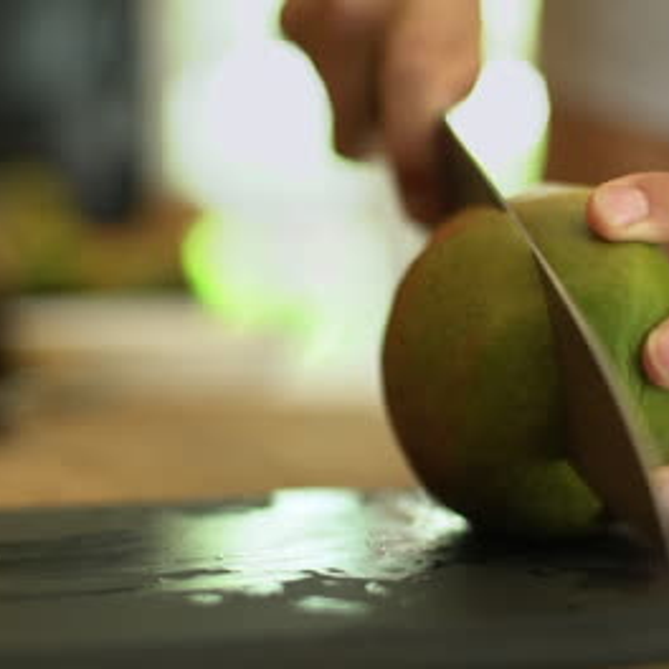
**Estimate the true distance between the kitchen knife at <584, 383> and the mango at <513, 363>. (in metres) Digits only.**
0.032

**how far behind the kitchen knife at <584, 383>, depth-wise, is the spot at pixel <447, 29> (metres)? Digits only.**
0.157

**Depth estimate for the mango at <513, 363>, please. (in metres) Digits only.**
0.538

**How far does the spot at pixel <568, 211> lie from the point of view of this shot (metres)? Digits only.**
0.550

